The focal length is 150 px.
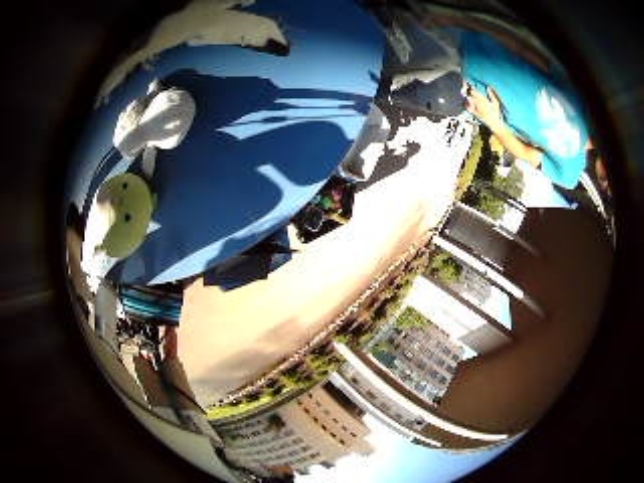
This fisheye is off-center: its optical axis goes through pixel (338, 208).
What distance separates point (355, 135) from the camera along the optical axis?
0.390 meters

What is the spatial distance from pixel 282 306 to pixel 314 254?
3.208 ft

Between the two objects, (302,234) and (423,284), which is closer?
(302,234)

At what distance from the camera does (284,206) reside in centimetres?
35.3

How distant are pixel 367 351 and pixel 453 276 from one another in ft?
17.488

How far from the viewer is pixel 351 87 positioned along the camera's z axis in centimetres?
29.8

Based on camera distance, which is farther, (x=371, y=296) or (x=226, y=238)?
(x=371, y=296)

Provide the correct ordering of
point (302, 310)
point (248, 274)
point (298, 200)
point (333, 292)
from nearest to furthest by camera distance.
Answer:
point (298, 200) < point (248, 274) < point (302, 310) < point (333, 292)

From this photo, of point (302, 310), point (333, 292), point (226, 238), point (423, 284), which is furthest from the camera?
point (423, 284)

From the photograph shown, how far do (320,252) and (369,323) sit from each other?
5.151 meters

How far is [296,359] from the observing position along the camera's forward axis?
3.500 metres

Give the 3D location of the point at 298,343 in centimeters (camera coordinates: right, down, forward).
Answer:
(-96.1, 305.6, 315.4)

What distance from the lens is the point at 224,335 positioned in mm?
1382

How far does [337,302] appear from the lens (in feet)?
10.950

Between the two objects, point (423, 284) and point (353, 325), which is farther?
point (423, 284)

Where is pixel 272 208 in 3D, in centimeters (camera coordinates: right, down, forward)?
(-14.8, -3.4, 33.3)

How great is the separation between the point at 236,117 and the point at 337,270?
8.441 ft

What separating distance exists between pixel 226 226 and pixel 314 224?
875 mm

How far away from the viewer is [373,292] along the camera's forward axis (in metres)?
4.747

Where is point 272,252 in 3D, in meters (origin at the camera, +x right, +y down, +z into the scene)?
(-0.222, 0.102, 0.499)

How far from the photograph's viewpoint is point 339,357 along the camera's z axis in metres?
4.681

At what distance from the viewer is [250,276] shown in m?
0.699

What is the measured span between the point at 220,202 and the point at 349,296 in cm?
400.7
